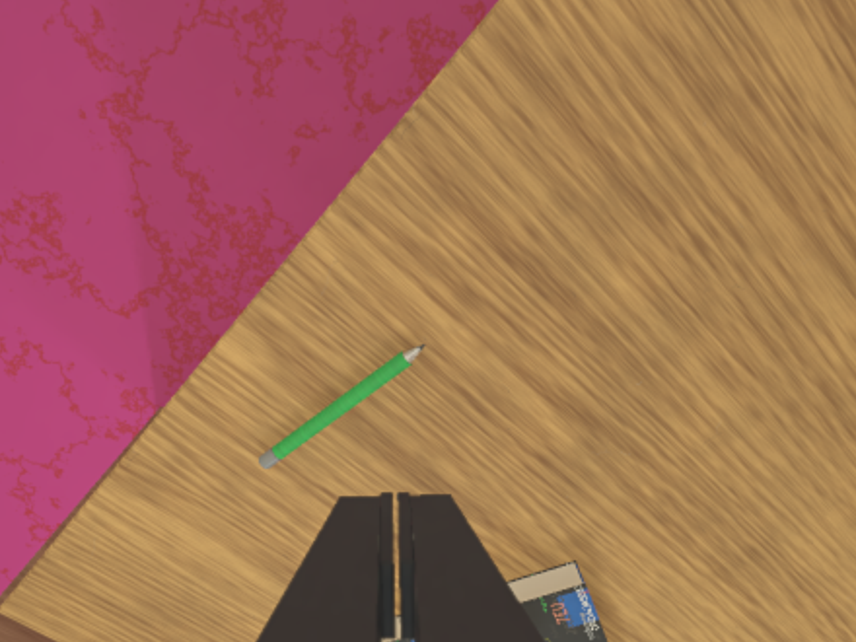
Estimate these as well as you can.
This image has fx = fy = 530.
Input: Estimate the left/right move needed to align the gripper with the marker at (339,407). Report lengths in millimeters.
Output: Maybe 35 mm left.
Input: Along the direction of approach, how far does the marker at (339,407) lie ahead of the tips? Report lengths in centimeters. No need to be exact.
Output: Roughly 25 cm.
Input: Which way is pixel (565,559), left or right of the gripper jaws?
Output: The answer is right.
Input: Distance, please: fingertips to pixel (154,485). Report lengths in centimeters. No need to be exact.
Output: Looks like 36 cm.
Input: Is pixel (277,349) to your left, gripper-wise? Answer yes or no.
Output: Yes
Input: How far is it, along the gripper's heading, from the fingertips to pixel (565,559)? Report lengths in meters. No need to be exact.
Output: Pixel (565,559) is 0.26 m ahead.
